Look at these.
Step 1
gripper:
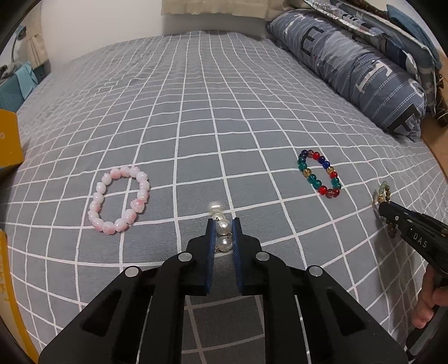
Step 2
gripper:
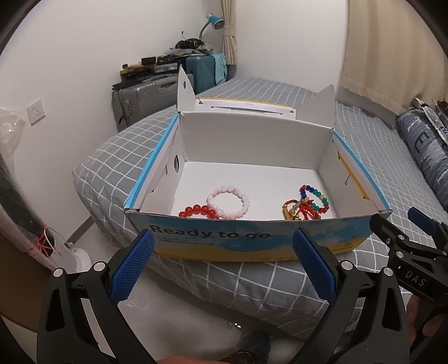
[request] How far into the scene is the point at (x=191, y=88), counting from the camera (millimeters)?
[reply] Around 420 mm.
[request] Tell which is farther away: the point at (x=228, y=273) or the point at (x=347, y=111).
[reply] Farther: the point at (x=347, y=111)
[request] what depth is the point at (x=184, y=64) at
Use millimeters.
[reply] It's about 893 mm away.
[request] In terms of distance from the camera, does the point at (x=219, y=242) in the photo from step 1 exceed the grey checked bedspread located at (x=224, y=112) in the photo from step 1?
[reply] No
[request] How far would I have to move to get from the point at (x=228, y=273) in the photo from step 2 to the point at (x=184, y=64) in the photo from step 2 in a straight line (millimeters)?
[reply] Roughly 1141 mm.
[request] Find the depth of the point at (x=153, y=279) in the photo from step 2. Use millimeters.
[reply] It's about 693 mm away.
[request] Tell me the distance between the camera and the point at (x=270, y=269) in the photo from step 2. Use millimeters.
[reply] About 225 mm.
